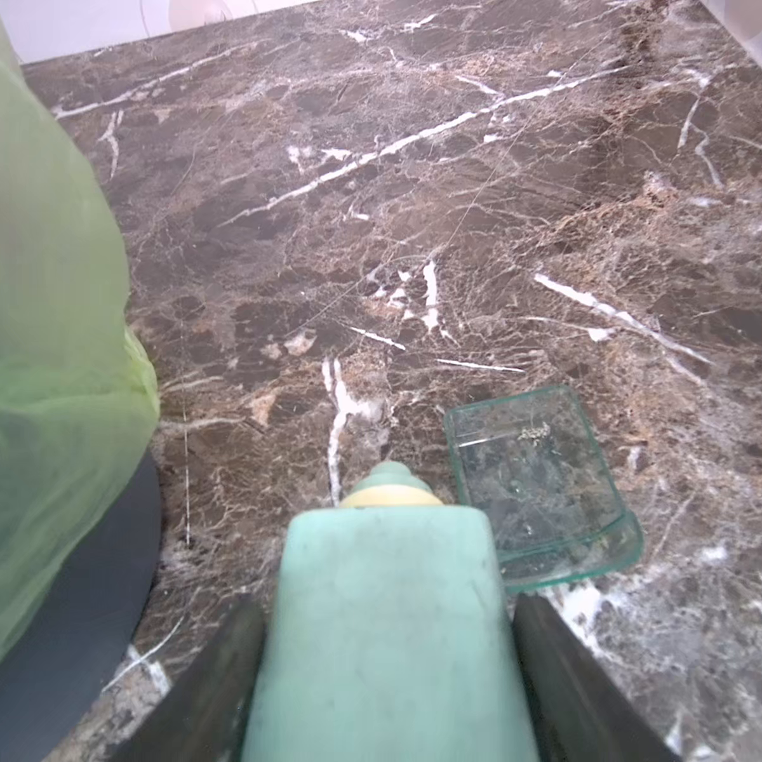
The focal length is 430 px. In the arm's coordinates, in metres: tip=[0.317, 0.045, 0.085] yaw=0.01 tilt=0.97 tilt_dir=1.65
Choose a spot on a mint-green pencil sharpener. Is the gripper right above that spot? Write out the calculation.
Mint-green pencil sharpener: pixel (379, 627)
Where the gripper would land: (395, 622)
Gap right in the picture ≈ 0.000 m
Gap up in the picture ≈ -0.001 m
Picture right, in the arm's axes = (cos(yaw), sin(yaw)) = (cos(0.01), sin(0.01)) = (1.000, 0.010)
Picture up, in the arm's axes = (-sin(yaw), cos(yaw)) = (-0.010, 1.000)
Move = gap right × picture right + gap up × picture up = 0.000 × (1.000, 0.010) + (-0.001) × (-0.010, 1.000) = (0.000, -0.001) m
New position = tip + move = (0.317, 0.045) + (0.000, -0.001) = (0.317, 0.044) m
Distance to move = √(0.000² + (-0.001)²) = 0.001 m
Lined up (within 0.02 m)? 0.001 < 0.02, so yes
